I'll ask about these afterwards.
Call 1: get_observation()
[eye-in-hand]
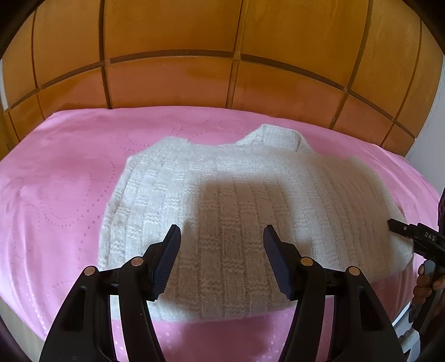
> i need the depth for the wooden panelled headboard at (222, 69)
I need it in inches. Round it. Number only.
14
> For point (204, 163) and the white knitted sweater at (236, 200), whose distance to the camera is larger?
point (204, 163)
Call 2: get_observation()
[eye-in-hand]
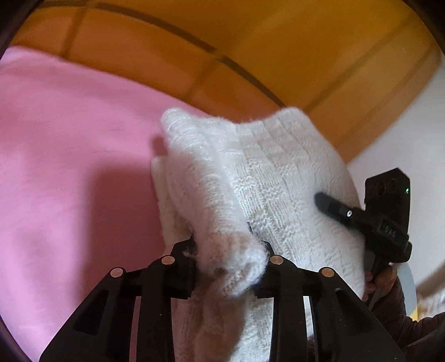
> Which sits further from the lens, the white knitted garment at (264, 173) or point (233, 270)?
white knitted garment at (264, 173)
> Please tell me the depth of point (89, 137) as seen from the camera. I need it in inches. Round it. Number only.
6
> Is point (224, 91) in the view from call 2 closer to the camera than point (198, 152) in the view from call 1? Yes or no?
No
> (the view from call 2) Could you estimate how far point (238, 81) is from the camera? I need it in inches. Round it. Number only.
16
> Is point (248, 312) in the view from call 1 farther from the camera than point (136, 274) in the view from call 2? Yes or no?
Yes
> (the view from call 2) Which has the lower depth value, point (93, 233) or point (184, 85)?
point (93, 233)
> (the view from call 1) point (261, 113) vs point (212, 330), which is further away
point (261, 113)
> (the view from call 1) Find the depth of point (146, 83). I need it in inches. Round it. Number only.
15
